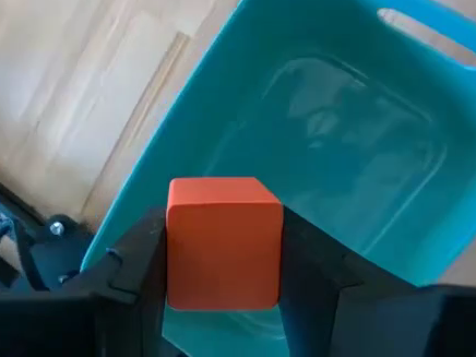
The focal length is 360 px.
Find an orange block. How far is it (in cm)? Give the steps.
Position in the image: (224, 241)
Edges: (167, 244), (281, 244)
Apparent span = 281 − 167 = 114 px
Physical span ≈ 2.8 cm
Distance from the camera = focal length × physical span ÷ apparent span = 360 × 2.8 ÷ 114 = 8.8 cm
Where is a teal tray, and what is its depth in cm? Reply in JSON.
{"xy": [447, 106], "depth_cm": 18.8}
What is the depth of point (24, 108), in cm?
27.2
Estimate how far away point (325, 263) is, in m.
0.070
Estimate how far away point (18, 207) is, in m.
0.272
